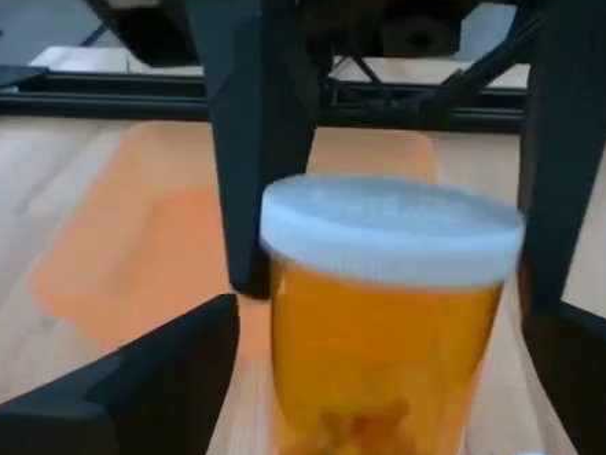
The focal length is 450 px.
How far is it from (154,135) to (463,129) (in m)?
0.316

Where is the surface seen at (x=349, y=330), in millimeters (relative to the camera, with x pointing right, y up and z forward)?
(7, -15, 63)

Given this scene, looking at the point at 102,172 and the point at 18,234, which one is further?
the point at 18,234

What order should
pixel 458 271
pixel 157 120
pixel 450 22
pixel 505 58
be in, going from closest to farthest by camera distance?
pixel 458 271
pixel 450 22
pixel 505 58
pixel 157 120

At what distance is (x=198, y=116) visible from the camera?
504 millimetres

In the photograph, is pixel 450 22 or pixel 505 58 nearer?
pixel 450 22

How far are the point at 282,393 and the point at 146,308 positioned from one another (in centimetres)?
28.1

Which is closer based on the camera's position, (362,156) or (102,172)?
(102,172)

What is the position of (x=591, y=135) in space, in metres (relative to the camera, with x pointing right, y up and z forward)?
(0.045, 0.015, 0.066)

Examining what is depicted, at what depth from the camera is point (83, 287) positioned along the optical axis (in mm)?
285

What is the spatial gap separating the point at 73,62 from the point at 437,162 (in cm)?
49.3

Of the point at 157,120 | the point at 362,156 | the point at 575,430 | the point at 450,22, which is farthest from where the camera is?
the point at 157,120

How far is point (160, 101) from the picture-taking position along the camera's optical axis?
20.28 inches

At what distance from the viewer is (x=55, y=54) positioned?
2.097 ft

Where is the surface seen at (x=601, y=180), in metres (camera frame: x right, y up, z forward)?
(0.297, 0.047, 0.416)

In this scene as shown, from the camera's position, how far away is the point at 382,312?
6.1 cm

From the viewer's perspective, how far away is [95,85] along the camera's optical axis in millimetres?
548

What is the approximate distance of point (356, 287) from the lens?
0.198 feet

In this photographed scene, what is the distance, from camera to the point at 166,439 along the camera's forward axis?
7.5cm

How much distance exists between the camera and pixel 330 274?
0.201ft

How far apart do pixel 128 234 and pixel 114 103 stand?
21.0 cm

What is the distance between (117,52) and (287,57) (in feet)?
2.015

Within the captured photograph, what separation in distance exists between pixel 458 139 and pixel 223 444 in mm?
374
